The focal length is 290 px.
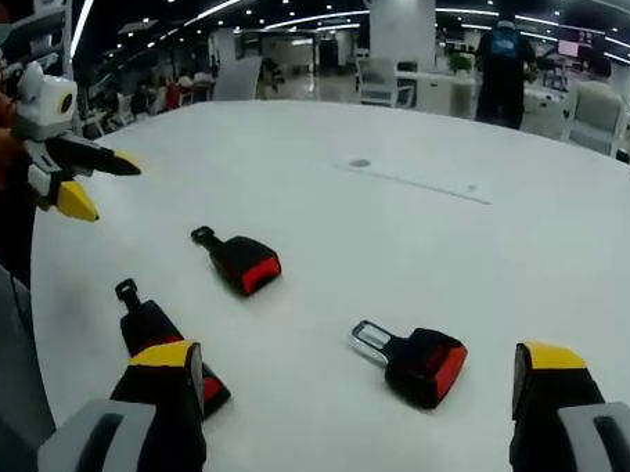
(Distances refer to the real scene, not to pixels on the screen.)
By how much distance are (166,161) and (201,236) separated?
1.589ft

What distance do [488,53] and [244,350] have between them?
2896mm

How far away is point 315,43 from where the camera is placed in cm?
520.2

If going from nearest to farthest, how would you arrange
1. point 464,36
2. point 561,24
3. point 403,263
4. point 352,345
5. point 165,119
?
point 352,345, point 403,263, point 165,119, point 561,24, point 464,36

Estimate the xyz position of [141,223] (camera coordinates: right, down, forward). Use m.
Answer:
(-0.298, -0.017, 0.441)

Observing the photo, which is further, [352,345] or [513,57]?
[513,57]

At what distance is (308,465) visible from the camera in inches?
5.90

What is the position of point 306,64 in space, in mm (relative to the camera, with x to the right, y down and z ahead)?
(-252, -3545, 5357)

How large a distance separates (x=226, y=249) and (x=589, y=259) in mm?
463

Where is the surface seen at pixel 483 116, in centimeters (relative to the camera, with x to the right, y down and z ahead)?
(151.0, -107.6, 217.8)

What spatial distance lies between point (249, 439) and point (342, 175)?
45.9cm

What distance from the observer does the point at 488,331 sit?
0.723 ft

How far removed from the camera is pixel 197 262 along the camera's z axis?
0.344 meters

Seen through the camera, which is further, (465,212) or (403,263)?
(465,212)

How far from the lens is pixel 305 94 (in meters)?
4.914

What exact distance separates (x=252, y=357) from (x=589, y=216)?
0.555 meters

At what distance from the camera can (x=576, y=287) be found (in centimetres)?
23.4

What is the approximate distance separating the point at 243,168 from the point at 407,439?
0.579 meters

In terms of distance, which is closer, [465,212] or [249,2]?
[465,212]

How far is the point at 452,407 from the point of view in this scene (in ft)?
0.559

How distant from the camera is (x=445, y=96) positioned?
102.87 inches

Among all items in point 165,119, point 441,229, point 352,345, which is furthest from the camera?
point 165,119

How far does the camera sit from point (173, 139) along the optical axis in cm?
96.3
